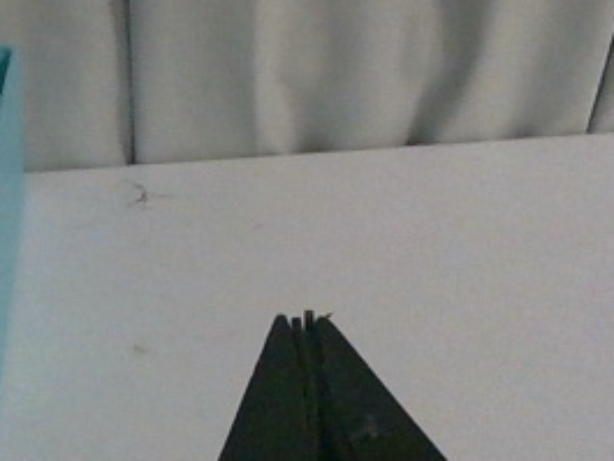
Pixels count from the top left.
As seen in the photo, which lies farther from the camera: the surface at (258, 161) or the surface at (371, 320)?
The surface at (258, 161)
Need to know if the surface at (513, 165) is further from the camera than the surface at (5, 436). Return a boolean.
True
What's the distance to the surface at (327, 225) from the camera position?
Roughly 58.3 cm
